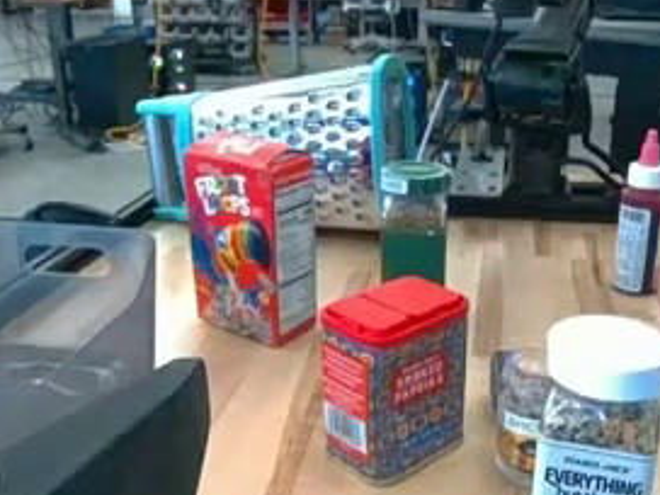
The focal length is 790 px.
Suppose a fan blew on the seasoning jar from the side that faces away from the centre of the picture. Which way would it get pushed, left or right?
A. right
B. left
B
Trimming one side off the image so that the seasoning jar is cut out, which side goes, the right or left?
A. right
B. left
A
